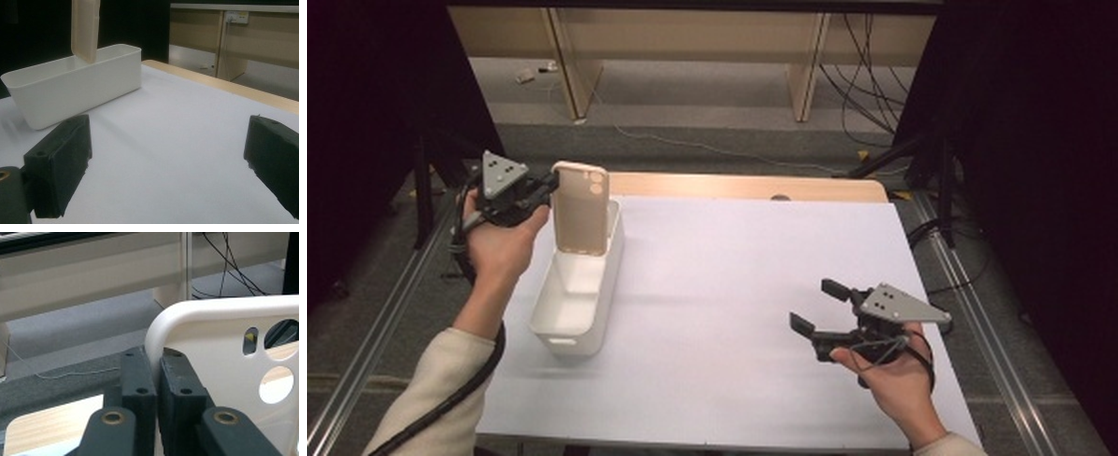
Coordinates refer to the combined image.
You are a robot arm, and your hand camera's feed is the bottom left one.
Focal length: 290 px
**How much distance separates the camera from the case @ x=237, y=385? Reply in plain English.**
Looking through the camera, the case @ x=237, y=385 is about 16.6 cm away.

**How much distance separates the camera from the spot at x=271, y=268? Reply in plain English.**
Looking through the camera, the spot at x=271, y=268 is about 246.2 cm away.

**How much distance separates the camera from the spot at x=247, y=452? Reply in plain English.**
Looking through the camera, the spot at x=247, y=452 is about 5.9 cm away.

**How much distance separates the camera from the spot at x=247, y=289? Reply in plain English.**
Looking through the camera, the spot at x=247, y=289 is about 209.1 cm away.

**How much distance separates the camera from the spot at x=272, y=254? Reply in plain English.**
Looking through the camera, the spot at x=272, y=254 is about 178.2 cm away.

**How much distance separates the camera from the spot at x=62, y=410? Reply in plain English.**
Looking through the camera, the spot at x=62, y=410 is about 45.6 cm away.

